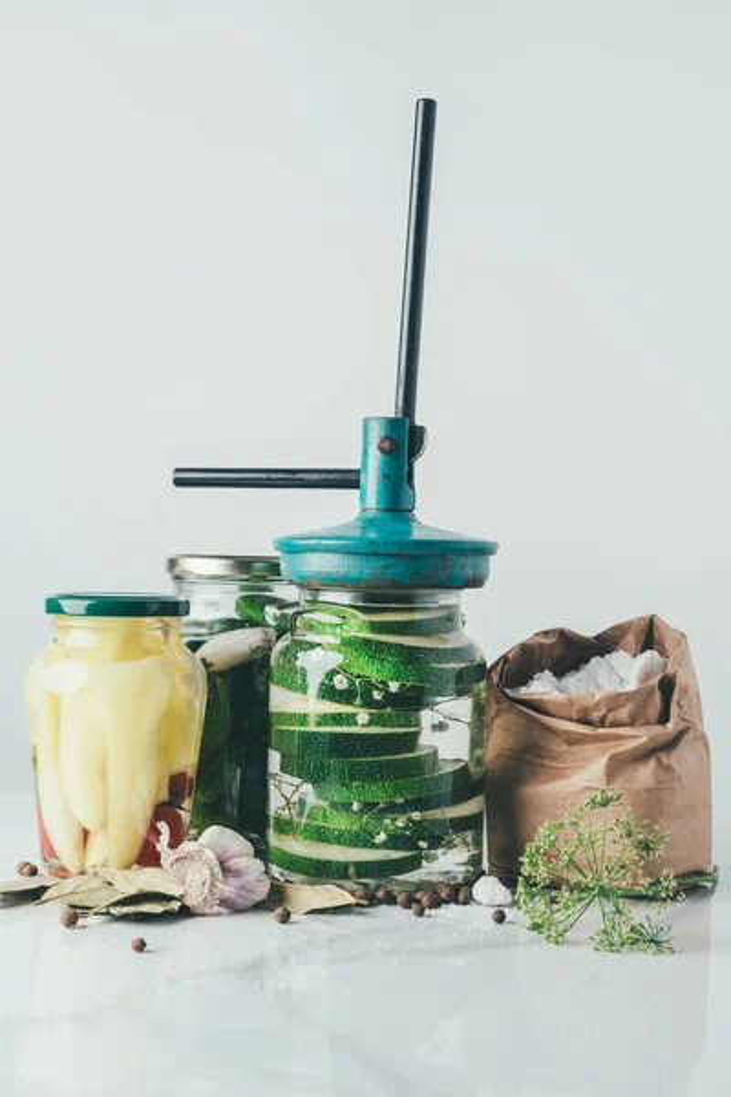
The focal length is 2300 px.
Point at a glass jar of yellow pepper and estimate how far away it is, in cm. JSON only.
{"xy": [114, 730], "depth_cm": 111.3}
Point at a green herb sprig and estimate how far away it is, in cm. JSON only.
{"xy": [596, 876], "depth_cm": 108.5}
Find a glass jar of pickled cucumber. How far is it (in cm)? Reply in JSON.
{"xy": [234, 681], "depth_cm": 119.5}
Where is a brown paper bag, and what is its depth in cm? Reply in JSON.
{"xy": [598, 745], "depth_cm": 115.0}
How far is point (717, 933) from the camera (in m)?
1.10
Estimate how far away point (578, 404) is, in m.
1.53
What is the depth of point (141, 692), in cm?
111.7
